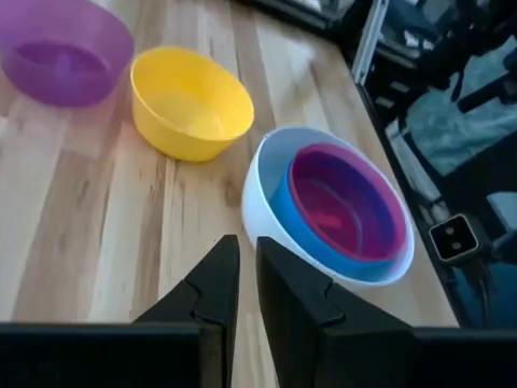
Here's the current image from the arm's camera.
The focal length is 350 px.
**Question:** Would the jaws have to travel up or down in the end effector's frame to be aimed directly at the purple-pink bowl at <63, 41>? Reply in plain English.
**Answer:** It's up in the gripper's frame.

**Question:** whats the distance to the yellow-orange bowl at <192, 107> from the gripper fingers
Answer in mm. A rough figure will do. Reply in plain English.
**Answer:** Close to 301 millimetres.

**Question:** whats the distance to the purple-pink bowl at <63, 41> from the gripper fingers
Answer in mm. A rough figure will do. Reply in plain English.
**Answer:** Close to 347 millimetres.

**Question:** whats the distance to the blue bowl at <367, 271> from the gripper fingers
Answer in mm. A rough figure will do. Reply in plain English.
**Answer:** Close to 216 millimetres.

